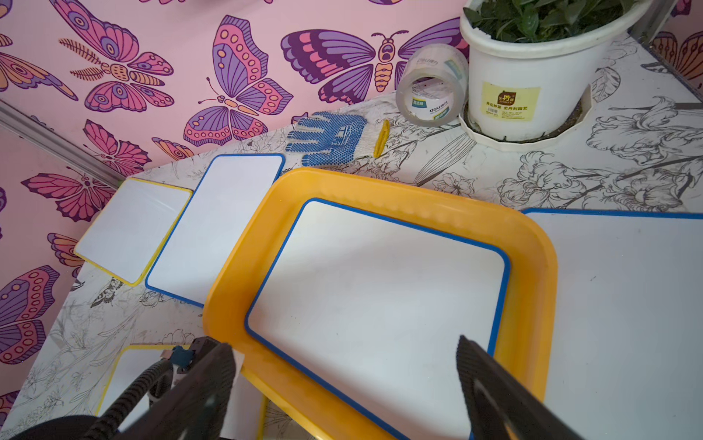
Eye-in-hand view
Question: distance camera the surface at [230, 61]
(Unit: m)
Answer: Around 0.462 m.

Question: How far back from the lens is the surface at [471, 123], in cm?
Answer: 39.2 cm from the camera.

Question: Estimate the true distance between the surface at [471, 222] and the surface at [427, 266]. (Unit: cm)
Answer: Looks like 7.3 cm.

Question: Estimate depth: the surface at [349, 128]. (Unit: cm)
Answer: 47.6 cm from the camera.

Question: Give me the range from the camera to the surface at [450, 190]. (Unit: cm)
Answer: I'd estimate 36.2 cm.

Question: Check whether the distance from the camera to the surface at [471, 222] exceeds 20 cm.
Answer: yes

